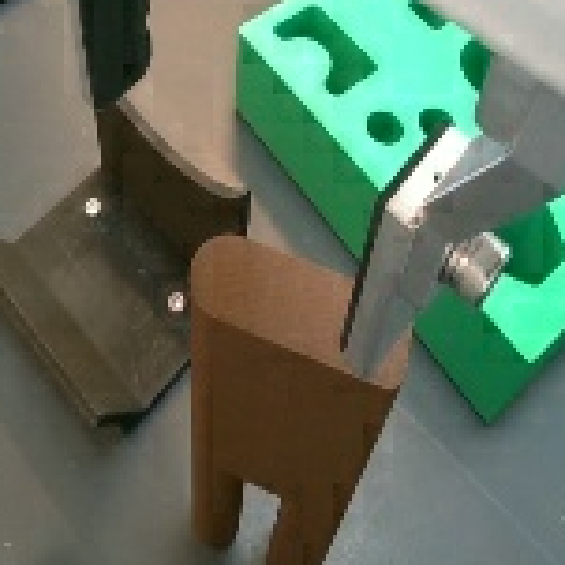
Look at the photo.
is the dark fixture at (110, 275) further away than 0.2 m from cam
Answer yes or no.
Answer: yes
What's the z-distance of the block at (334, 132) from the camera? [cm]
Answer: Close to 34.6 cm.
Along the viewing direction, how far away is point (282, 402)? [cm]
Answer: 17.6 cm, roughly.
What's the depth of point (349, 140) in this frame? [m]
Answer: Roughly 0.345 m.
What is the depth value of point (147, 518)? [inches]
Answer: I'd say 11.1 in.
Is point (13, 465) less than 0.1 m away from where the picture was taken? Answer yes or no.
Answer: no
